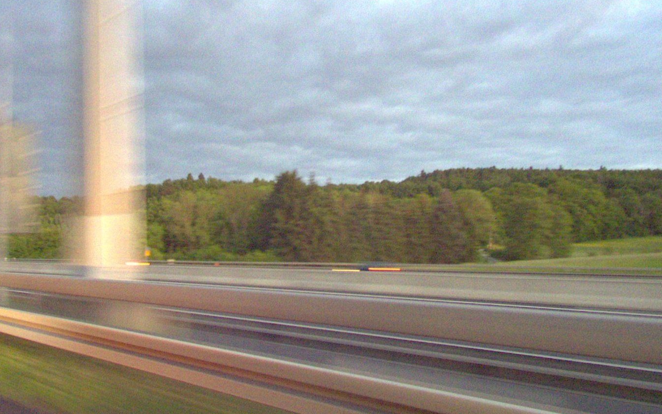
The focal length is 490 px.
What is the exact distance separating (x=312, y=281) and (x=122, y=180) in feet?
51.3

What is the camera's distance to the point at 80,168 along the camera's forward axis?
7455 millimetres

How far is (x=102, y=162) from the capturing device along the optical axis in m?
7.09

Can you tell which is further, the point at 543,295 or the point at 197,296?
the point at 543,295

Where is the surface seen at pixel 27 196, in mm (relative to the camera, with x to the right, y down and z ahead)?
(-6959, -247, 10487)

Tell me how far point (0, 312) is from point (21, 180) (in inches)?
253

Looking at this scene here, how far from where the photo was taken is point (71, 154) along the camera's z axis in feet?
24.3

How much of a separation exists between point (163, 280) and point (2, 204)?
19133mm

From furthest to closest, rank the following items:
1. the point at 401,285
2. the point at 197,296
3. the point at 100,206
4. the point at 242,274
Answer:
the point at 242,274
the point at 401,285
the point at 197,296
the point at 100,206

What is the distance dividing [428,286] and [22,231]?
14189 mm

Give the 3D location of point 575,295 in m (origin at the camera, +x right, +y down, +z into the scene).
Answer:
(7.69, 2.77, 16.53)

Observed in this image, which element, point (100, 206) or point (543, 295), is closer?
point (100, 206)

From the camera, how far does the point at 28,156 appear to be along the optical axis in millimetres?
10576

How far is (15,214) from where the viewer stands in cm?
1021

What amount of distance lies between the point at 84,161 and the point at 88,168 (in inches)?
5.5

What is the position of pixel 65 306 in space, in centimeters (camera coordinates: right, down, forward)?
(-621, 226, 1064)

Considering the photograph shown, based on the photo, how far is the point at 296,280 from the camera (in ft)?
75.2

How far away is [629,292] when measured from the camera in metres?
15.8

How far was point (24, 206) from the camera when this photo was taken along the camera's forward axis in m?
10.4

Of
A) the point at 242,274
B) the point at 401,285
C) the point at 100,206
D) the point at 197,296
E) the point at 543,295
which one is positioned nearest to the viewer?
the point at 100,206

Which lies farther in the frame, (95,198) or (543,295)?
(543,295)

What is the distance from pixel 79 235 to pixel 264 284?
1683 cm

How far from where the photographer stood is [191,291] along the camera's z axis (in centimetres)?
814
